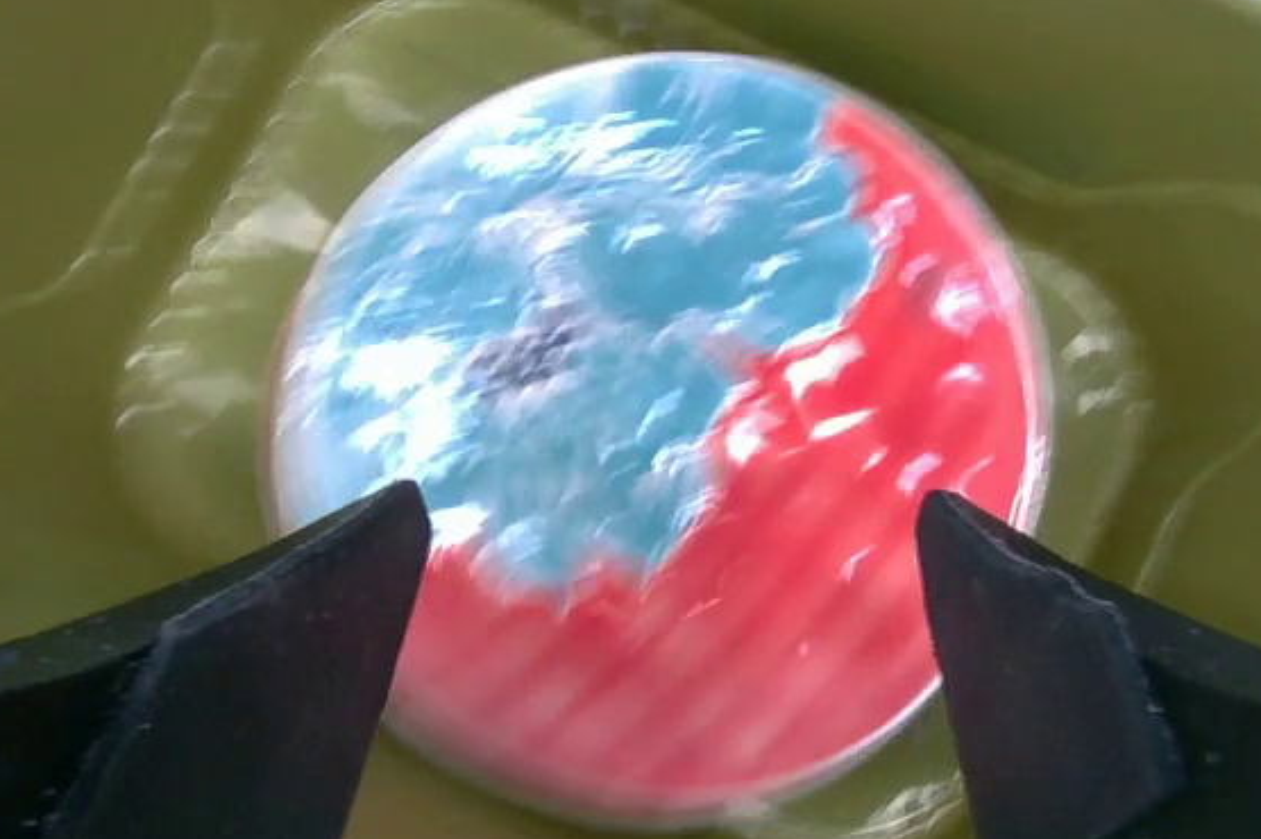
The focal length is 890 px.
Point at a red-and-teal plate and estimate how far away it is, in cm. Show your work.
Position in the image: (661, 445)
Opposite edges: (464, 766), (842, 91)
Apparent span = √((842 − 464)² + (766 − 91)²) = 774 px
True span ≈ 22.4 cm
Depth = focal length × true span ÷ apparent span = 890 × 22.4 ÷ 774 = 25.8 cm
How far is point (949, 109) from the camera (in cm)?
29.4
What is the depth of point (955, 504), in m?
0.136
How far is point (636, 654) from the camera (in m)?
0.254
